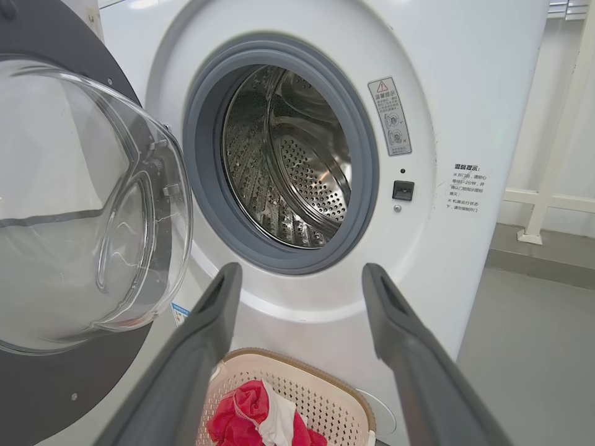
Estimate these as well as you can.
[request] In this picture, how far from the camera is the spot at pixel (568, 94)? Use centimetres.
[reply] Its depth is about 82cm.
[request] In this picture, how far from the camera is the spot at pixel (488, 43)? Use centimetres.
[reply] Its depth is about 25cm.
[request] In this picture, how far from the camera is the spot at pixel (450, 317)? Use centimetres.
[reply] Its depth is about 35cm.
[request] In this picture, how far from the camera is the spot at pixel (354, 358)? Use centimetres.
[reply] Its depth is about 46cm.
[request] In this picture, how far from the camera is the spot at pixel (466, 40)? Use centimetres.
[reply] Its depth is about 26cm.
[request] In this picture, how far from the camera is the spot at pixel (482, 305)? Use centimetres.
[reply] Its depth is about 85cm.
